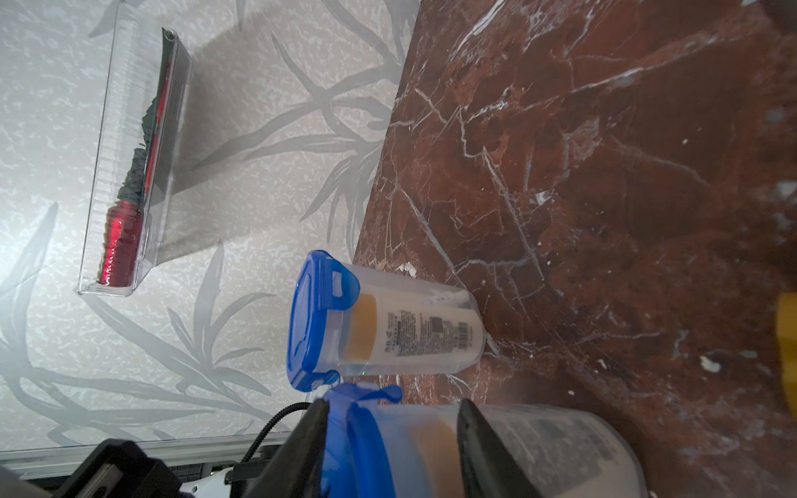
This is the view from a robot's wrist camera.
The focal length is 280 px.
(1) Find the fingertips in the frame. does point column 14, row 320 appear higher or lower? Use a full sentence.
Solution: In the frame, point column 14, row 320 appears higher than the fingertips.
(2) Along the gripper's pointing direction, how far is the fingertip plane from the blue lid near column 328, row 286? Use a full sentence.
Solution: The approach-axis offset between the TCP and the blue lid near column 328, row 286 is 3.2 inches.
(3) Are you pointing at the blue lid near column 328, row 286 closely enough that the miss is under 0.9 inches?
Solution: nope
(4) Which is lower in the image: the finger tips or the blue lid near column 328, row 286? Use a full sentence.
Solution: In the image, the finger tips appear lower than the blue lid near column 328, row 286.
